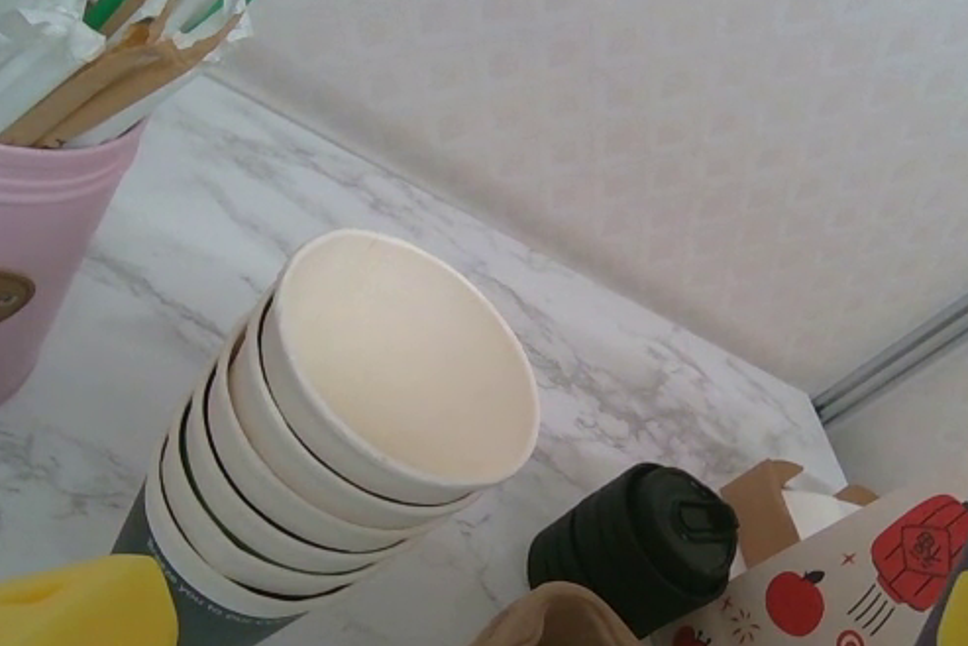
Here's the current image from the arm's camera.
Q: Quick one, camera's view: which side of the pink cup at 14,215 is closer to the gripper, right or left?
A: right
Q: Would the pink cup at 14,215 survive a crop that discards everything to the left of the gripper?
A: no
